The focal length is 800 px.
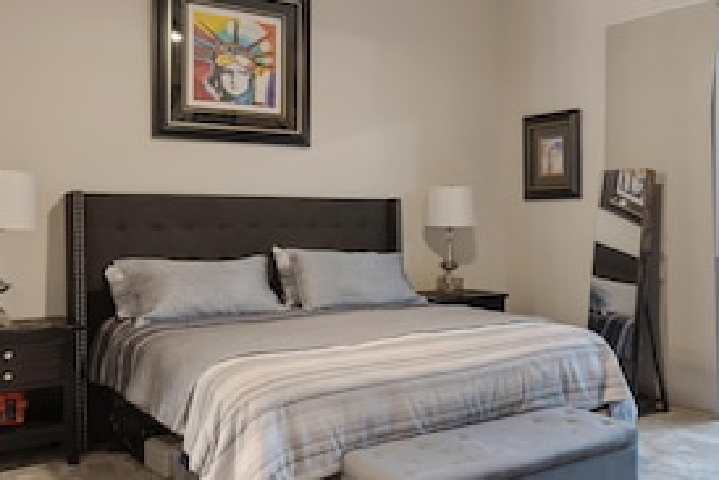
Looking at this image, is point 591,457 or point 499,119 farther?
point 499,119

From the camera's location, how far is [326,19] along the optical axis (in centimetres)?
517

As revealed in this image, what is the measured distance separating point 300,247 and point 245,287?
30.0 inches

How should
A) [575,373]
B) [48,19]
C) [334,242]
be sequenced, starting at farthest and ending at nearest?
[334,242], [48,19], [575,373]

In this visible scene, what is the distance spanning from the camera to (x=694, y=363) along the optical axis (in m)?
4.60

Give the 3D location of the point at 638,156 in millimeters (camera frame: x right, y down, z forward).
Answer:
(1788, -536, 4886)

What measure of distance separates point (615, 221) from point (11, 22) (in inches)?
142

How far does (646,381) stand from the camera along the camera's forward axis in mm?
4743

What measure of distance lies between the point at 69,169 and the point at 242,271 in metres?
1.05

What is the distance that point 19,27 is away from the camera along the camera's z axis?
424cm

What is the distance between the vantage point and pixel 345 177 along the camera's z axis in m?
5.28

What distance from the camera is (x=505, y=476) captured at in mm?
2607

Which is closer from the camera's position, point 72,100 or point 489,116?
point 72,100

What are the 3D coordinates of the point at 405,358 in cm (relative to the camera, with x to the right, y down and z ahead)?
(19, 46, 314)

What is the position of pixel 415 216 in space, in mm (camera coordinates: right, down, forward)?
(422, -171, 5619)

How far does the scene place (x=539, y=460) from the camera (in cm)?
267

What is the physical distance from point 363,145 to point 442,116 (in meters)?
0.71

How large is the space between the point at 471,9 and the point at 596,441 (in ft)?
12.7

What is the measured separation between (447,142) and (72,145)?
2537 millimetres

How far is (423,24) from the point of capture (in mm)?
5593

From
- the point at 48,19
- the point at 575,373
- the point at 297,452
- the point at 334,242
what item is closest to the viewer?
the point at 297,452

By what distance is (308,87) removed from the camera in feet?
16.7

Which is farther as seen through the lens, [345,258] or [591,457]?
[345,258]
